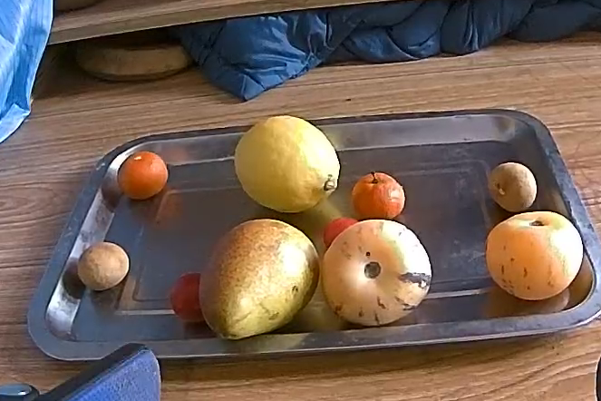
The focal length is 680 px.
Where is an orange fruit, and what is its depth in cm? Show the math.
Pixel: (534, 254)
Edges: (485, 256), (585, 256)
Apparent size = 585 - 485 = 100 px
Real size ~ 4.9 cm
Depth = focal length * real size / apparent size = 680 * 4.9 / 100 = 33.3 cm
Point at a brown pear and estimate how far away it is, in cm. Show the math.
Pixel: (259, 277)
Edges: (200, 279), (317, 279)
Apparent size = 317 - 200 = 117 px
Real size ~ 5.4 cm
Depth = focal length * real size / apparent size = 680 * 5.4 / 117 = 31.4 cm
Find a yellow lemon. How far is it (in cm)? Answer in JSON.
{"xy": [286, 163], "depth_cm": 38.1}
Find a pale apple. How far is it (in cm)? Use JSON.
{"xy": [375, 272], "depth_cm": 30.9}
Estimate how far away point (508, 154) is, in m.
0.442
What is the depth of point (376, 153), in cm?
45.2
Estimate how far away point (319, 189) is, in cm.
38.5
